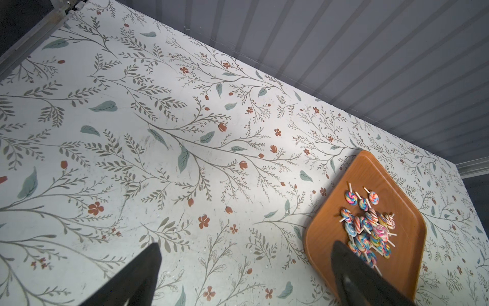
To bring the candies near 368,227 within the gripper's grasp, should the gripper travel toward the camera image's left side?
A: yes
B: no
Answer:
B
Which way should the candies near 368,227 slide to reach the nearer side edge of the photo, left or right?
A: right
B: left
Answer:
A
